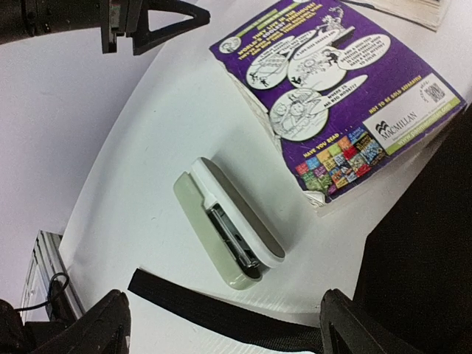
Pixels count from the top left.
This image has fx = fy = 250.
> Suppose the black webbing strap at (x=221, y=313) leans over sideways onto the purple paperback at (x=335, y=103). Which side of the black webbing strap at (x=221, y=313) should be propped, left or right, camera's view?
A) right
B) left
A
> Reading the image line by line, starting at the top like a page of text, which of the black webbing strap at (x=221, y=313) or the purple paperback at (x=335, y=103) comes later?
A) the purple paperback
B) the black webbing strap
B
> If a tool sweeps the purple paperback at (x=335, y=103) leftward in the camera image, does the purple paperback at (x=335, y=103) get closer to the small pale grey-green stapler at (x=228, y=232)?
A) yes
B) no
A
